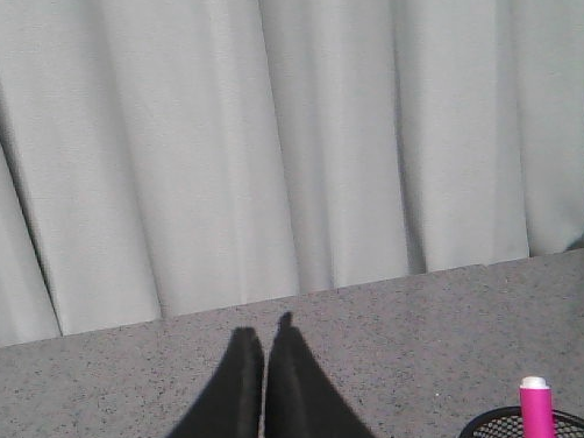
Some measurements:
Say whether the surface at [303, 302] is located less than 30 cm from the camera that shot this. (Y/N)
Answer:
N
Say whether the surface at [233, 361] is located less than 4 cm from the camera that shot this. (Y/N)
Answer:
N
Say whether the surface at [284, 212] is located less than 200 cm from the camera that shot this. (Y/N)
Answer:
Y
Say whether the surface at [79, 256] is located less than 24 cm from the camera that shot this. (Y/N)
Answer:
N
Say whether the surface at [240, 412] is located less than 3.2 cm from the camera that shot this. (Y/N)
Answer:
N
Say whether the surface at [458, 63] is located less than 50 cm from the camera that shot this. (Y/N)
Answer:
N
